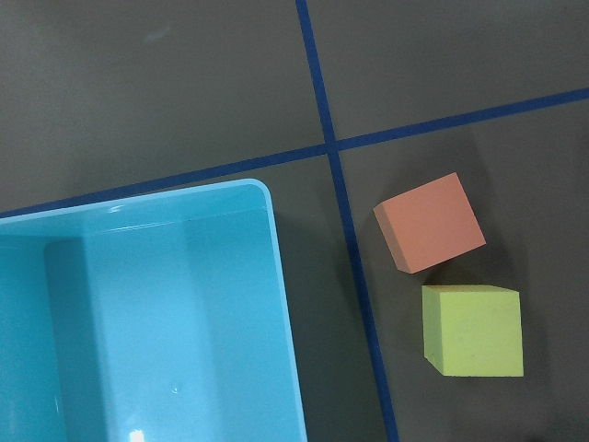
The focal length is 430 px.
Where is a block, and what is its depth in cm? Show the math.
Location: (428, 225)
Endpoints: (414, 188), (443, 261)
Apparent span = √((443 - 414)² + (261 - 188)²) = 79 px
Actual span ≈ 6.1 cm
Distance from the camera = focal length · actual span / apparent span = 430 · 6.1 / 79 = 33.2 cm
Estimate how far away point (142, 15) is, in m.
0.418
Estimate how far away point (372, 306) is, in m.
0.393
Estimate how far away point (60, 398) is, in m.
0.402
